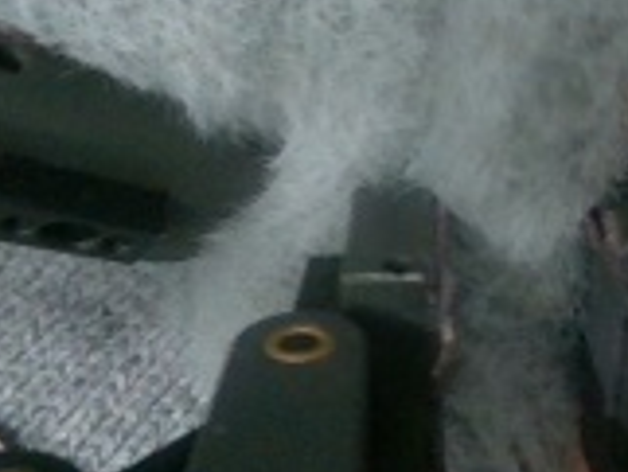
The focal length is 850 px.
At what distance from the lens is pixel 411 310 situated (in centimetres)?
7.1

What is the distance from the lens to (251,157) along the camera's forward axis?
0.096 metres

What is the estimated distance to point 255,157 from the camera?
0.313ft

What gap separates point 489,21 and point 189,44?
0.117ft

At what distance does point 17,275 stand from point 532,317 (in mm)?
74

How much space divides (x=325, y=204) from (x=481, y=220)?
1.6 centimetres

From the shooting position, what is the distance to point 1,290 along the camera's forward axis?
124 millimetres

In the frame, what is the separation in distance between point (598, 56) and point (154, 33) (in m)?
0.048

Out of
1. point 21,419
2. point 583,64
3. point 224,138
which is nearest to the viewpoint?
point 583,64

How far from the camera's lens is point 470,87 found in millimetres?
79

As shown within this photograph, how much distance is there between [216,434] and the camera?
0.057 meters

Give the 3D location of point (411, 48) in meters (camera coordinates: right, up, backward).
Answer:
(0.009, 0.018, -0.080)

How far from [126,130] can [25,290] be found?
0.038 meters

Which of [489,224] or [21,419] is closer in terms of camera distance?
[489,224]

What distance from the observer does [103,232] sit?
0.100 m

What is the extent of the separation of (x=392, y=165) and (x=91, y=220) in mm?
35

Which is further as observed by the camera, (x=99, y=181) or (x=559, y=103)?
(x=99, y=181)

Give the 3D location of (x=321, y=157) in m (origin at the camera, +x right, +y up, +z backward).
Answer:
(0.001, 0.008, -0.087)

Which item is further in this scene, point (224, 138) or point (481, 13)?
point (224, 138)

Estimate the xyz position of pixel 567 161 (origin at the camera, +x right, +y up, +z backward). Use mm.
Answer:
(25, 7, -80)

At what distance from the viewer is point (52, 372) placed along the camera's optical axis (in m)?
0.120

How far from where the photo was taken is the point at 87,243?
0.102 m

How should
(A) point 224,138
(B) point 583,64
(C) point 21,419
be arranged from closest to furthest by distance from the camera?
(B) point 583,64
(A) point 224,138
(C) point 21,419
